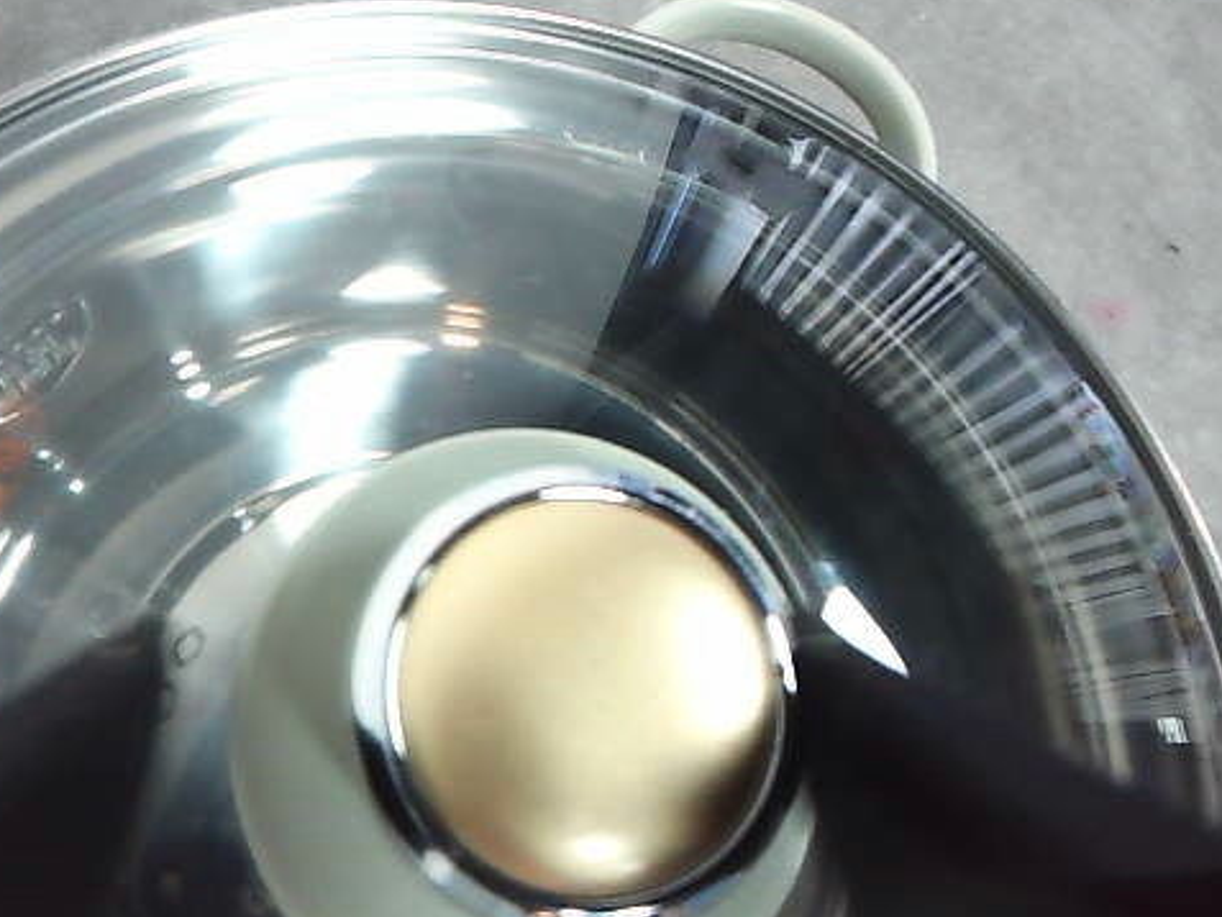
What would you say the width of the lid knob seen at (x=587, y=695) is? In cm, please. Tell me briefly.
For the lid knob seen at (x=587, y=695), the width is 3.8 cm.
